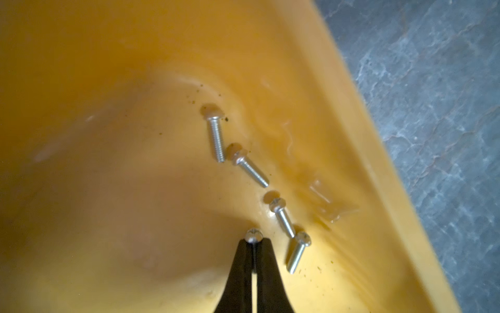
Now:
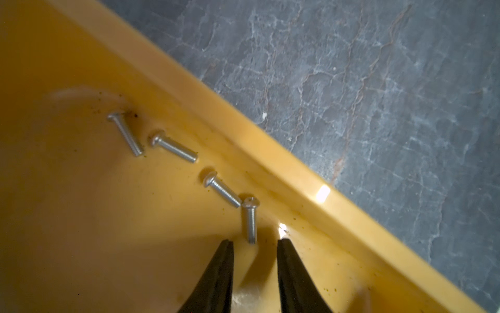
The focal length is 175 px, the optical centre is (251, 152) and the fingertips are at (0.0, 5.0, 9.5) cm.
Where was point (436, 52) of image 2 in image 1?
out of view
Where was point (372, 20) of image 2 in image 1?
[467, 104]
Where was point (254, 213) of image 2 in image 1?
[302, 249]
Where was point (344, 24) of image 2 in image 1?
[442, 99]
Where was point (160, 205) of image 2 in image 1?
[222, 210]
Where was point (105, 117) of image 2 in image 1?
[199, 112]
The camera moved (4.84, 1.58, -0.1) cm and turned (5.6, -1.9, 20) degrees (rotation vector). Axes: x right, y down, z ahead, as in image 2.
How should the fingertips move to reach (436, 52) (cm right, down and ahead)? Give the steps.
In image 1: out of view, so can't triangulate
Estimated depth ≈ 12.2 cm
Right of the camera ≈ 13.0 cm
Down from the camera ≈ -6.6 cm
Offset = (right, down, depth) − fingertips = (13.0, -6.6, 12.2) − (0.0, 5.0, 9.5) = (13.0, -11.6, 2.7) cm
Between the fingers? no
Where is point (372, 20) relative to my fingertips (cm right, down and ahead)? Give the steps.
In image 1: (467, 104)
Lens distortion: small
Without the rotation = (467, 104) rotated by (-5.6, 1.9, -20) degrees = (446, 49)
Shift in x = 446 − 372 = 74 px
Pixels from centre = 446 − 251 = 195 px
Depth = (focal length × move right − pixels from centre × move ahead) ÷ shift = (175 × 4.84 − 195 × (-0.1)) ÷ 74 = (847 − (-19.5)) ÷ 74 = 866.5 ÷ 74 = 11.7 cm
Right of the camera ≈ 8.1 cm
Down from the camera ≈ -8.3 cm
Offset = (right, down, depth) − fingertips = (8.1, -8.3, 11.7) − (0.0, 5.0, 9.5) = (8.1, -13.3, 2.2) cm
Between the fingers? no
